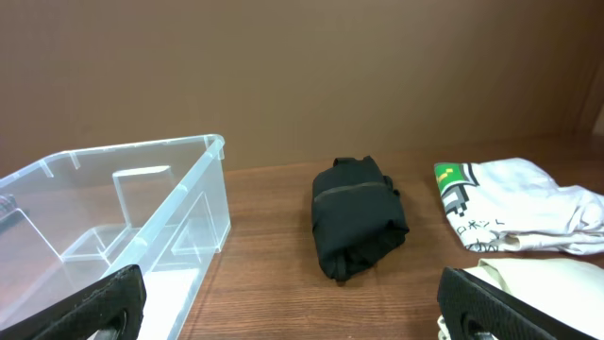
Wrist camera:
Find the distance between pixel (438,191) and the camera.
[A] 30.6 in
[B] 6.8 in
[C] 18.5 in
[D] 11.2 in
[C]
Report the depth value at pixel (193,207).
[A] 12.9 in
[B] 27.9 in
[A]
hey which is further back, pixel (347,70) or pixel (224,242)
[A] pixel (347,70)
[B] pixel (224,242)
[A]
Can you measure pixel (438,191) to pixel (192,305)?
[A] 14.8 in
[B] 8.2 in
[C] 4.5 in
[A]
Between pixel (192,305) and pixel (399,92), what's closest to the camera?
[A] pixel (399,92)
[B] pixel (192,305)
[B]
Can you tell how far pixel (272,72) is from the camera?
[A] 21.9 in
[B] 5.8 in
[C] 42.6 in
[D] 11.2 in
[A]
